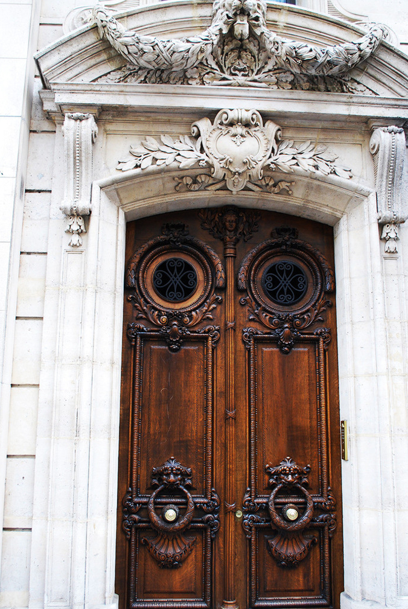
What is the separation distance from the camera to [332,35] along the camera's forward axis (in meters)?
4.34

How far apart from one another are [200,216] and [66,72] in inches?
67.2

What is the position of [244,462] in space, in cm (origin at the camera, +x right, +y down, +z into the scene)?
(36, 142, 420)

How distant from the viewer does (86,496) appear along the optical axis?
3.65 m

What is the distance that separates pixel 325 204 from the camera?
14.4 feet

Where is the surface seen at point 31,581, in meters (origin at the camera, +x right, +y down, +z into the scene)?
(-1.32, 2.13, 3.59)

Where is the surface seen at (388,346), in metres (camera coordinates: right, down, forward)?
(1.59, 0.36, 4.04)

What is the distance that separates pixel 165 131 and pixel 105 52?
0.85 m

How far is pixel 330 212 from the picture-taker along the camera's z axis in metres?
4.42

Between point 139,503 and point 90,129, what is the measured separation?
324cm

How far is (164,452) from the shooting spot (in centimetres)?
416

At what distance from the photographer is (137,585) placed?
3.99m

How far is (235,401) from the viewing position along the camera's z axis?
4.27 meters

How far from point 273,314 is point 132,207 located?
5.35 ft

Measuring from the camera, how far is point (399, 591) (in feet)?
12.2

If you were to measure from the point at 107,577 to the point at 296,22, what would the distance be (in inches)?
198

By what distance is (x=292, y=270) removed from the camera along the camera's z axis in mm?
4560

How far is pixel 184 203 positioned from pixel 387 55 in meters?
2.26
